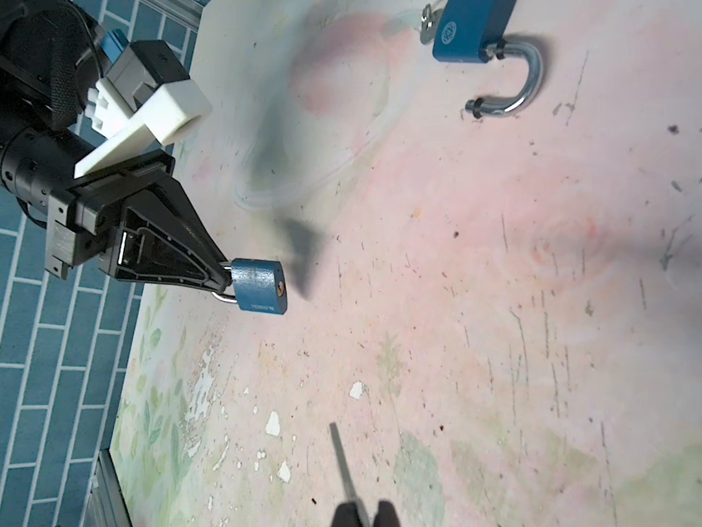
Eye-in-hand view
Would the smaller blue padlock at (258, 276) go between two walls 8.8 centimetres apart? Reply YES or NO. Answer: YES
